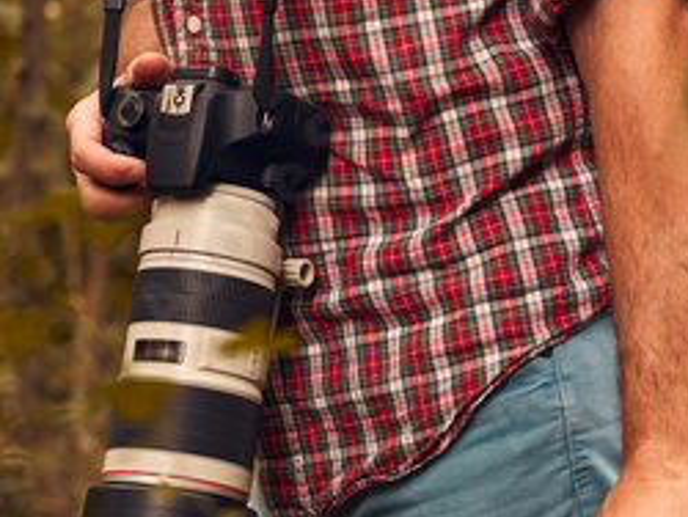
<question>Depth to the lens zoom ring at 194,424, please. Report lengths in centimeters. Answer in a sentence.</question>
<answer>Along the camera's viewing axis, the lens zoom ring at 194,424 is 113 centimeters out.</answer>
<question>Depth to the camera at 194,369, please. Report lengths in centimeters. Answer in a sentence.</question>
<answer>Along the camera's viewing axis, the camera at 194,369 is 113 centimeters out.</answer>
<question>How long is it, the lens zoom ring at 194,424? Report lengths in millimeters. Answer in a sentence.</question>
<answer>The actual length of the lens zoom ring at 194,424 is close to 81 millimeters.</answer>
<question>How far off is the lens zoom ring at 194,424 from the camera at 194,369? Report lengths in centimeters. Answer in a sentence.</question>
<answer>A straight line from the camera at 194,369 to the lens zoom ring at 194,424 would be 3 centimeters long.</answer>
